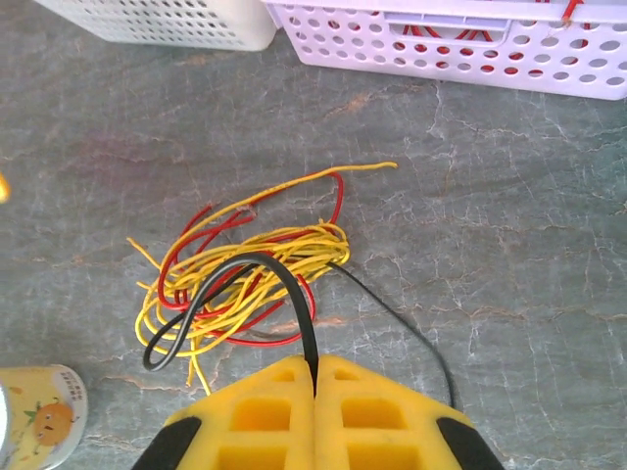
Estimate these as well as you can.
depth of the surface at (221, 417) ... 2.5 in
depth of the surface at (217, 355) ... 10.7 in
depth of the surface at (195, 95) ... 13.5 in
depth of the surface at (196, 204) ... 12.3 in
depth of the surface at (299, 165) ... 11.7 in
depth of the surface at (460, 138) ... 10.7 in
